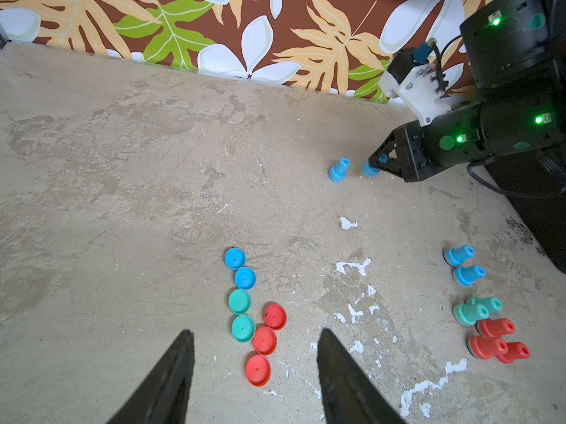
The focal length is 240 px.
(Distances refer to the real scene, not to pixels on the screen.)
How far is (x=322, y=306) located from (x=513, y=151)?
242 mm

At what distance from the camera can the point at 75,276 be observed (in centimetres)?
23.6

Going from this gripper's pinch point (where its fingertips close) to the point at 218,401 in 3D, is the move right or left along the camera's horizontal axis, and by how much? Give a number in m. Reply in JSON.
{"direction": "left", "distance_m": 0.053}

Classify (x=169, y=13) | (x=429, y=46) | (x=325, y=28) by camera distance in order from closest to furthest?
1. (x=429, y=46)
2. (x=169, y=13)
3. (x=325, y=28)

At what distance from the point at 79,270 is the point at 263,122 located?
35.8cm

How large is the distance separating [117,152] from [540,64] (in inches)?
18.00

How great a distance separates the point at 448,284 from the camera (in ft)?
1.296

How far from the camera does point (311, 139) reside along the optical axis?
1.545ft

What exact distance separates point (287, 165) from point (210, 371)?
30.1 cm

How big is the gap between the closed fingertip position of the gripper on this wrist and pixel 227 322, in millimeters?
190

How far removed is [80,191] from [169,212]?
0.372ft

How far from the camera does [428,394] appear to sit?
0.302 m

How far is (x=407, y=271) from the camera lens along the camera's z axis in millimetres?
383

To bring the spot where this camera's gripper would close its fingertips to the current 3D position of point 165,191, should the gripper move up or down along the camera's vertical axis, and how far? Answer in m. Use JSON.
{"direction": "up", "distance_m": 0.076}

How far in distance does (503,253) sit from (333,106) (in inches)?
16.34

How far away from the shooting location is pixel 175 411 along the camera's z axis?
0.246ft

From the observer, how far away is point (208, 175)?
35.4 cm

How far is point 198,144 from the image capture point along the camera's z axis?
0.377m

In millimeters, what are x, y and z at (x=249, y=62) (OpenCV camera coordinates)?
(-75, -311, 519)

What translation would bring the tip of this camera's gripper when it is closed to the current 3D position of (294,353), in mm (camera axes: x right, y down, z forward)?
(22, 100, 178)

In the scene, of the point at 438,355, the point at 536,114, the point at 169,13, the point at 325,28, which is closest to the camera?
the point at 536,114

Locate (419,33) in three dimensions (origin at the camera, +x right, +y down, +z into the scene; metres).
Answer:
(0.293, -0.364, 0.544)

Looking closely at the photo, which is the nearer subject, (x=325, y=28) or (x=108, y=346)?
(x=108, y=346)

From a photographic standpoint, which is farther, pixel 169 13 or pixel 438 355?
pixel 169 13

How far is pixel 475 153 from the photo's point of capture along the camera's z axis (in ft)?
0.875

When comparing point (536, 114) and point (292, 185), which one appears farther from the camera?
point (292, 185)

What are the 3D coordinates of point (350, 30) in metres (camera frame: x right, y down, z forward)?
(0.139, -0.356, 0.510)
